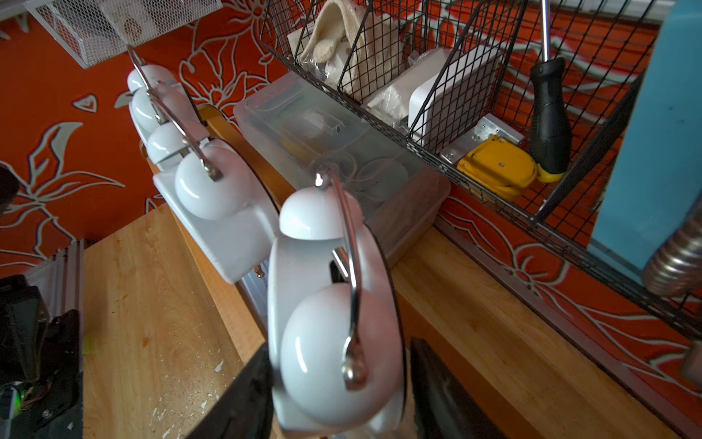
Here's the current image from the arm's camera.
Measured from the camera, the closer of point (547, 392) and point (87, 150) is point (547, 392).
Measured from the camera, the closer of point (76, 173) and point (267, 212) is point (267, 212).
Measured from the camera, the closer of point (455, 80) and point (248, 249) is point (248, 249).
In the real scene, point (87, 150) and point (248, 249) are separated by 28 inches, point to point.
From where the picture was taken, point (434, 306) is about 17 inches away.
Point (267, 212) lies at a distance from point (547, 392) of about 18 inches.
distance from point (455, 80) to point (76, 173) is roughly 33 inches
